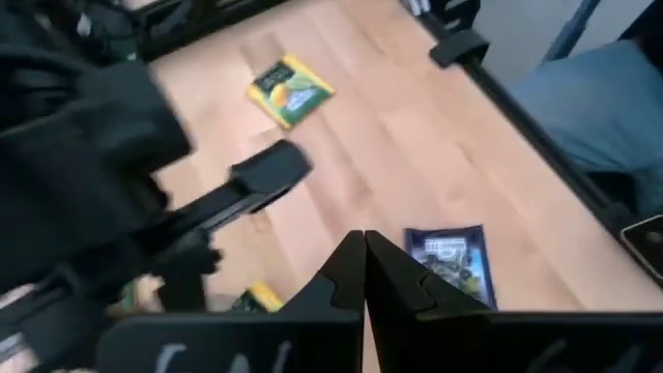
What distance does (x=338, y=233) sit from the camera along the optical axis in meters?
0.290

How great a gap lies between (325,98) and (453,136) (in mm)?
132

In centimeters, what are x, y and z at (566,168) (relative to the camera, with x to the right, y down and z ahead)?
(20.4, -1.9, 29.3)

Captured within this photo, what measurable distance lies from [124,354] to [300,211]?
0.266m

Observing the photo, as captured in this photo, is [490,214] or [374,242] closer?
[374,242]

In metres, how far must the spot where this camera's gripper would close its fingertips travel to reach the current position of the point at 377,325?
0.030

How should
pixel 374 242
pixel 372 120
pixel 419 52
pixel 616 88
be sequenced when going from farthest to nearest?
pixel 616 88, pixel 419 52, pixel 372 120, pixel 374 242

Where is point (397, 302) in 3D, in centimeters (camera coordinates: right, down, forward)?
(1.2, 2.2, 6.6)

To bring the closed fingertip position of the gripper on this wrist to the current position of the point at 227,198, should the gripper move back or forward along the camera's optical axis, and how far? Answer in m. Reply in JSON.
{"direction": "forward", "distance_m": 0.046}

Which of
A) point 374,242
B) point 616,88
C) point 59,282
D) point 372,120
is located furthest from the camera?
point 616,88

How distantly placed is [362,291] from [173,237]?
0.354ft

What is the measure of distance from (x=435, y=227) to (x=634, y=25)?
75.4cm

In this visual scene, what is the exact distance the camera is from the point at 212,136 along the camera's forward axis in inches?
13.55

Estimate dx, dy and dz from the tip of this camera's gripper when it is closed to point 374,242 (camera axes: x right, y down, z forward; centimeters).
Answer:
(0.1, -0.4, -1.6)

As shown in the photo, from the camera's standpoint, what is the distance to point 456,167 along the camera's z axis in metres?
0.304

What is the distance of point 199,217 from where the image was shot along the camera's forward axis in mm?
150

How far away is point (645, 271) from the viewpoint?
0.254 metres

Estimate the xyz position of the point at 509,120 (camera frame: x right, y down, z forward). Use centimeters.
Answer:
(16.6, -6.5, 31.8)

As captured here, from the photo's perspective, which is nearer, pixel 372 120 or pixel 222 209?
pixel 222 209

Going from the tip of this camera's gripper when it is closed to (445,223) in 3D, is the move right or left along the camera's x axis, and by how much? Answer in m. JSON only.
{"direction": "right", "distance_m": 0.084}

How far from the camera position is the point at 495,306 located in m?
0.252

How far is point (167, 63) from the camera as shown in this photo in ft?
1.285

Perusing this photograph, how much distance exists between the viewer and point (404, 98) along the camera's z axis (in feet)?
1.113

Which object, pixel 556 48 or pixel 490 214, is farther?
pixel 556 48

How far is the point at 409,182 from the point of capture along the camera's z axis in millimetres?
302

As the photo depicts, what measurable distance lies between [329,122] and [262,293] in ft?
0.568
